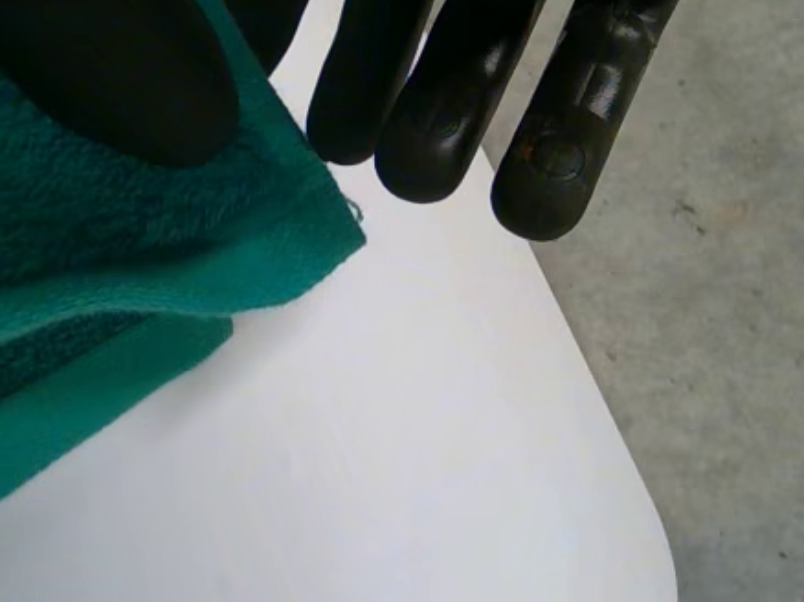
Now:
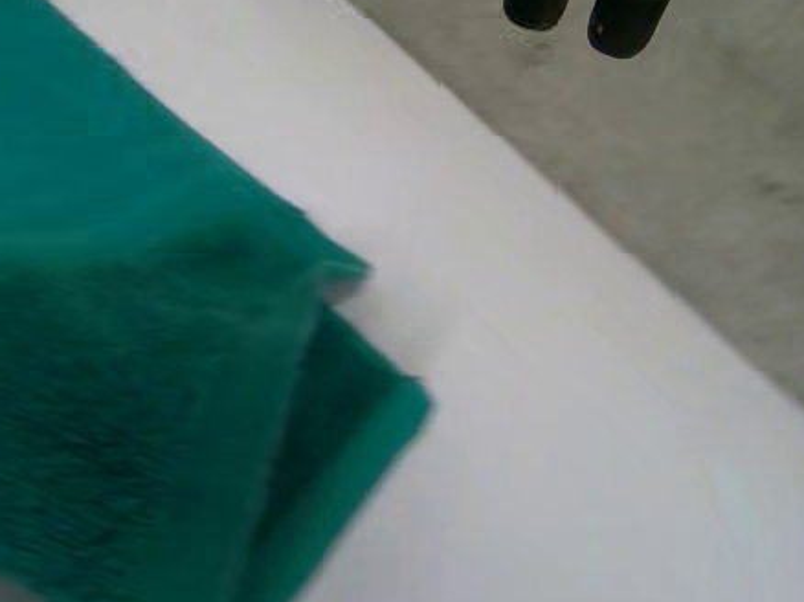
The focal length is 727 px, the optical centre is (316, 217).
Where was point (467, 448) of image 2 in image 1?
[248, 389]
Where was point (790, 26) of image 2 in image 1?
[775, 46]
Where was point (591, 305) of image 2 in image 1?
[462, 266]
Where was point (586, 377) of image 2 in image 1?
[426, 342]
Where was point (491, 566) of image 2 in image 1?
[216, 546]
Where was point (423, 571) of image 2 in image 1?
[114, 540]
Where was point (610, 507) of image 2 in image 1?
[394, 498]
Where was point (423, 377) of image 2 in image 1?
hidden
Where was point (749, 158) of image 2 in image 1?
[676, 171]
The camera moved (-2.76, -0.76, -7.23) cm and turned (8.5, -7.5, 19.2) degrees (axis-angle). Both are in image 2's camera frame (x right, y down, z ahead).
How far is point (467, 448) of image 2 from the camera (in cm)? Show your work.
Match in image 1: (248, 389)
Lens distortion: small
Corrected for the turn = (248, 389) rotated by (-8.5, 7.5, -19.2) degrees = (423, 504)
Disparity in y = 504 - 448 = 56 px
Pixels from centre = 504 - 217 = 287 px
Depth = (focal length * move down - pixels from centre * move ahead) / disparity = (727 * (-0.76) - 287 * (-7.23)) / 56 = (-552.52 - (-2075.01)) / 56 = 1522.49 / 56 = 27.2 cm
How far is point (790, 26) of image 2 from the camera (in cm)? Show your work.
Match in image 1: (775, 46)
Lens distortion: small
Corrected for the turn = (775, 46) rotated by (-8.5, 7.5, -19.2) degrees = (825, -18)
Disparity in y = -18 - 26 = -44 px
Pixels from centre = -18 - 217 = -235 px
Depth = (focal length * move down - pixels from centre * move ahead) / disparity = (727 * (-0.76) - (-235) * (-7.23)) / (-44) = (-552.52 - 1699.05) / (-44) = -2251.57 / (-44) = 51.2 cm
